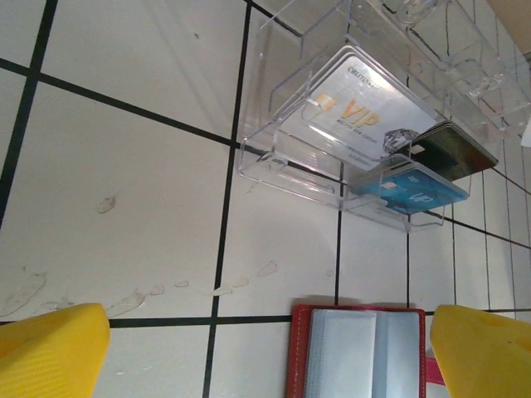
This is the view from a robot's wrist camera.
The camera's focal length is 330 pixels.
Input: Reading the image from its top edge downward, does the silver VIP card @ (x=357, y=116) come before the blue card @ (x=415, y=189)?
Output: Yes.
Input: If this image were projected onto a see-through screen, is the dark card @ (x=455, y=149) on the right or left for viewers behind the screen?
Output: Left.
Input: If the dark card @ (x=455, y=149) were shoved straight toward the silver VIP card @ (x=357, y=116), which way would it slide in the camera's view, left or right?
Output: Left.
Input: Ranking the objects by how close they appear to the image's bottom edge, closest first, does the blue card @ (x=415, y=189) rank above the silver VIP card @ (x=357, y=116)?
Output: Yes.
